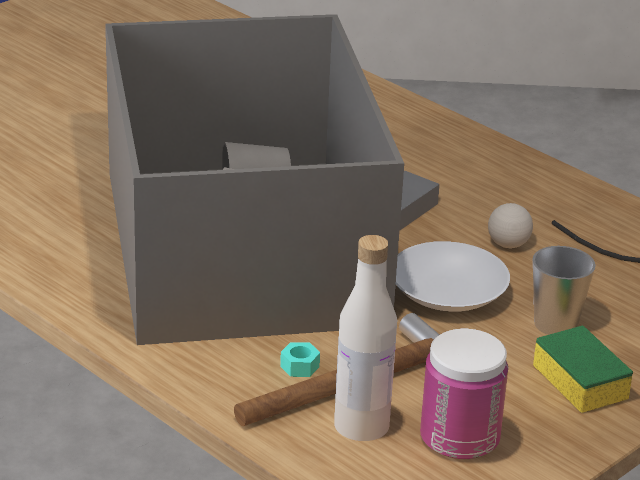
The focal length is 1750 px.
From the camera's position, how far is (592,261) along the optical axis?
2036mm

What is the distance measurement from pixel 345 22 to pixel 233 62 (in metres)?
2.27

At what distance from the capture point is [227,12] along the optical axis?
9.187 feet

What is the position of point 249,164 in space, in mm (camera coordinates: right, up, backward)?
(-90, 97, -2241)

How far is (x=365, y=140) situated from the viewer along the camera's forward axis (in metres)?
2.11

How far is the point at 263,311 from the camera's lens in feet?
6.61

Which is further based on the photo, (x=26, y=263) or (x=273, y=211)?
(x=26, y=263)

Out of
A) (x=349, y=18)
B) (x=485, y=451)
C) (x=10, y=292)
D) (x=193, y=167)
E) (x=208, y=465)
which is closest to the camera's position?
(x=485, y=451)

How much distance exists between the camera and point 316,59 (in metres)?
2.30

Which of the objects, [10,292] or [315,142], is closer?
[10,292]

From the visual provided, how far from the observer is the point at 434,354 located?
1.81m

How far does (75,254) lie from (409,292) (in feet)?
1.37

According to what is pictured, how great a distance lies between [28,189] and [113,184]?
4.72 inches

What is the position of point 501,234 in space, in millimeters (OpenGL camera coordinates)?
(227, 7, -2190)

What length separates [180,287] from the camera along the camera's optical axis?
1977 millimetres

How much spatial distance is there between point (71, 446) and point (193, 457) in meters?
0.23

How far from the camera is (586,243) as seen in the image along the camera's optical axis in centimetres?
222.7
